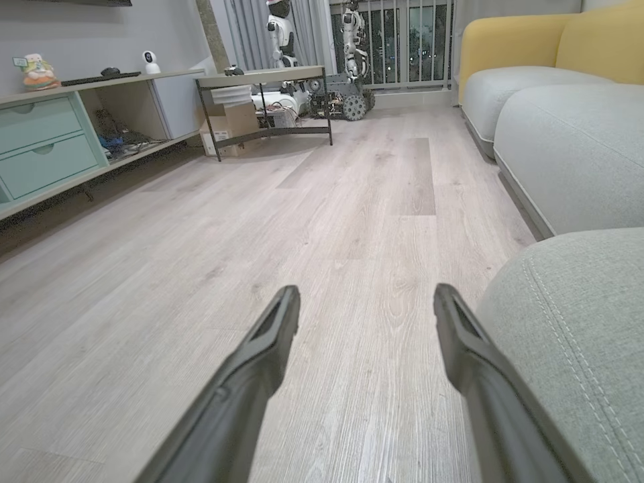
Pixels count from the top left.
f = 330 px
the camera and the seat at (x=640, y=335) less than 380 mm apart? Reply YES or NO.
Answer:
YES
Guess how far the small table at (x=284, y=75) is from the lens.
Answer:
~1924 mm
The point at (x=260, y=270) — depth?
Answer:
~1033 mm
Camera distance of the point at (x=185, y=302)?
Answer:
~949 mm
So how far away from us is the point at (x=359, y=111) in this picture?
Answer:
~3122 mm
I'd like the distance from the camera to the point at (x=631, y=292).
Answer:
~232 mm
Is the point at (x=26, y=435) nearer the camera than the point at (x=642, y=252) is? Reply YES or NO.
Answer:
NO
Looking at this photo, what's the depth of the point at (x=88, y=450)?
Answer:
~606 mm
